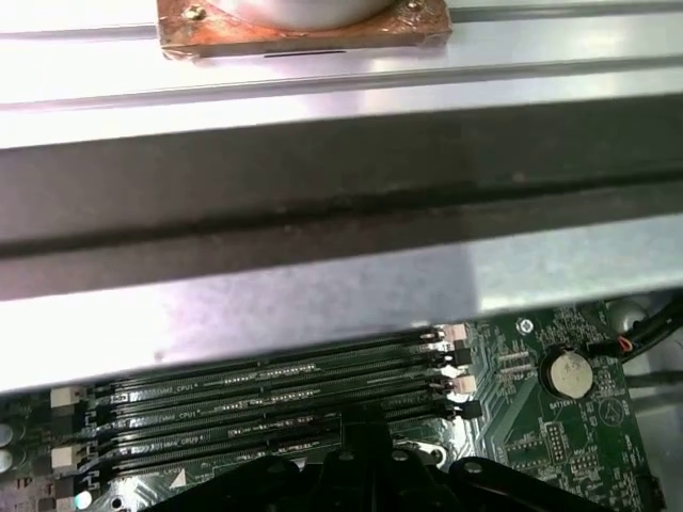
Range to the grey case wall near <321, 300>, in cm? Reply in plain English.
In camera coordinates, the grey case wall near <321, 300> has a depth of 3.4 centimeters.
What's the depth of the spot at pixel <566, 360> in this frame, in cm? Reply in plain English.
The spot at pixel <566, 360> appears at a camera distance of 18.5 centimeters.
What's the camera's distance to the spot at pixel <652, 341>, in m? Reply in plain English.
The camera is separated from the spot at pixel <652, 341> by 0.206 meters.
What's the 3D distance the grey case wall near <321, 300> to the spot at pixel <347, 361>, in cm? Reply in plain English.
The vector from the grey case wall near <321, 300> to the spot at pixel <347, 361> has a length of 14.9 centimeters.
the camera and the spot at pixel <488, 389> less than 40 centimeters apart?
yes
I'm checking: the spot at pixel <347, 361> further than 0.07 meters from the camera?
yes
